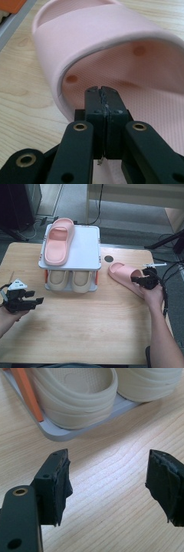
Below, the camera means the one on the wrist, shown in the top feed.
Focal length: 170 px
Q1. In this picture, how far from the camera is the surface at (56, 107)? Round it.
A1. 6 in.

Q2. Determine whether the surface at (13, 79) or the surface at (93, 91) is closer to the camera.
A2. The surface at (93, 91).

Q3. For the surface at (52, 133) and the surface at (98, 131), which is farther from the camera?
A3. The surface at (52, 133).

Q4. Tell me the distance between the camera and the surface at (181, 103). Round it.
A4. 5 in.

Q5. Along the viewing direction, how far away is the surface at (27, 129)? Round it.
A5. 6 in.

